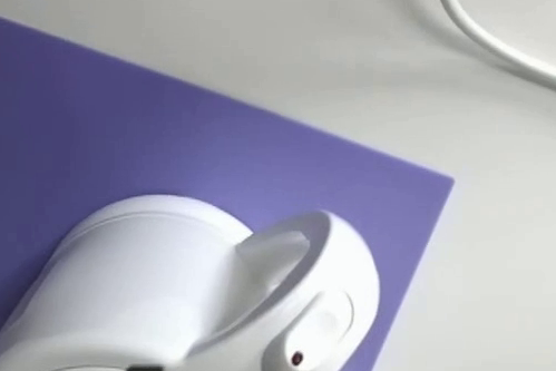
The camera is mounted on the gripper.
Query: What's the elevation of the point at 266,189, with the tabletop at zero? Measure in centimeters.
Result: Roughly 0.0 centimetres.
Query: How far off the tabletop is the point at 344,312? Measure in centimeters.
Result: Roughly 15.9 centimetres.
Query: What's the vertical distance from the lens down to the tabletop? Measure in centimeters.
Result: Roughly 41.4 centimetres.
